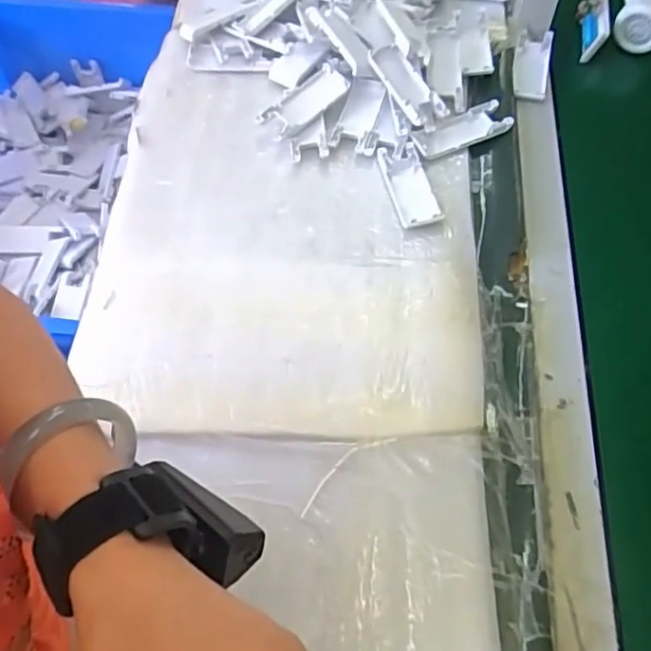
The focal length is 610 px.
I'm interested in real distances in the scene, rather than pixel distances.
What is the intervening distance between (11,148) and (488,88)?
2.338 feet

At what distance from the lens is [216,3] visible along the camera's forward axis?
0.757m

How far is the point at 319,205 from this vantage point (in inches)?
23.88

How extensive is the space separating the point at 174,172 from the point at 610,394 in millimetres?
691

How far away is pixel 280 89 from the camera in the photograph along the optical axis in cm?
68.7

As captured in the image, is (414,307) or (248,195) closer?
(414,307)

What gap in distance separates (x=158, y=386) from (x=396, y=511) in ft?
0.716

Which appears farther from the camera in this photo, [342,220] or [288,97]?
[288,97]

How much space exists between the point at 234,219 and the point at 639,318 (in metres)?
0.586

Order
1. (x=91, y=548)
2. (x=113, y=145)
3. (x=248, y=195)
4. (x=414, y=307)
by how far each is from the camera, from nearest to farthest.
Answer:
(x=91, y=548), (x=414, y=307), (x=248, y=195), (x=113, y=145)

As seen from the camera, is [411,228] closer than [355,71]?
Yes

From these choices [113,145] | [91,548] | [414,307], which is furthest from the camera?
[113,145]

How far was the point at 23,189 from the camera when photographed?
92.9 centimetres

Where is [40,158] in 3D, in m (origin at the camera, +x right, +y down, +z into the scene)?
(-0.438, -0.257, 0.940)

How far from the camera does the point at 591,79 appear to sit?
78.1 centimetres

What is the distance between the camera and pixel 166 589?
225 mm

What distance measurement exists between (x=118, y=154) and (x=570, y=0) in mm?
671

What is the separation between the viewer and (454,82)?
680 mm

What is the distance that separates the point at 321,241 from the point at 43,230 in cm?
46.9

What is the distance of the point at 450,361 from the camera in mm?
526

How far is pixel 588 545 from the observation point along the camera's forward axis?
45.9cm

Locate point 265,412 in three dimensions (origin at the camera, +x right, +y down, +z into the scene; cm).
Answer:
(-5.0, 7.2, 50.4)

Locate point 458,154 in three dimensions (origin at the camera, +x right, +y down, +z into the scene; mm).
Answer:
(140, -180, 645)
